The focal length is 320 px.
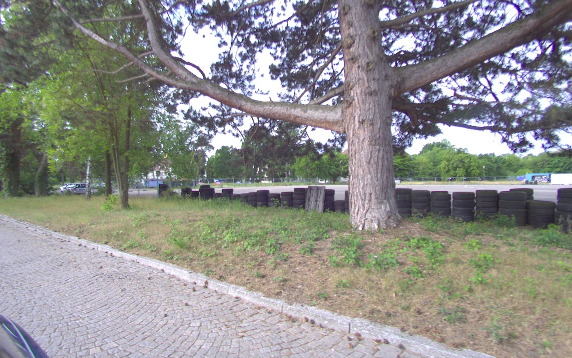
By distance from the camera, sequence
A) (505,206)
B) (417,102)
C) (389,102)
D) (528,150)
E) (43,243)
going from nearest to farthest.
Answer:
1. (389,102)
2. (417,102)
3. (43,243)
4. (528,150)
5. (505,206)

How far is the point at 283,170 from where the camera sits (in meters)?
12.4

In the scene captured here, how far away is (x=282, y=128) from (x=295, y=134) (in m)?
0.61

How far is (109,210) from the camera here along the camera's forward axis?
12.8 meters

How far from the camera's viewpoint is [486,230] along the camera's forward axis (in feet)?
23.4

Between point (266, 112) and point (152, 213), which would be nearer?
point (266, 112)

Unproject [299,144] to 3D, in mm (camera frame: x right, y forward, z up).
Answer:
(542, 12882, 1350)

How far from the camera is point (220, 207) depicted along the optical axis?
1437cm

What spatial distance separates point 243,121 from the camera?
1206 cm

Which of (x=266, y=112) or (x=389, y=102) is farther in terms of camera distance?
(x=266, y=112)

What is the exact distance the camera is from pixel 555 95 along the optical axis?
626cm

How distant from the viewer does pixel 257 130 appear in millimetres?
11579

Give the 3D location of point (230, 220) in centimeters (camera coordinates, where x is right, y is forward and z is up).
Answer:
(-156, 885, -113)

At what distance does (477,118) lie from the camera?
7221 mm

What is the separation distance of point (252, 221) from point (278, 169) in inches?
142

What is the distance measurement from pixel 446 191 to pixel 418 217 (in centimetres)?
602

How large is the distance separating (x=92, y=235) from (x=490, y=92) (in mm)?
10269

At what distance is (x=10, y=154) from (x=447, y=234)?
3068 cm

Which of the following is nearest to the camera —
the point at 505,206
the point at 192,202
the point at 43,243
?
the point at 43,243

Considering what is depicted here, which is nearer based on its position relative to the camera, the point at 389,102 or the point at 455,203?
the point at 389,102

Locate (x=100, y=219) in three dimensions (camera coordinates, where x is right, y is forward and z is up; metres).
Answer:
(-6.29, 10.51, -1.34)

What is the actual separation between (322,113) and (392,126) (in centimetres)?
177

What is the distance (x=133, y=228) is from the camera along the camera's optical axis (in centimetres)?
840
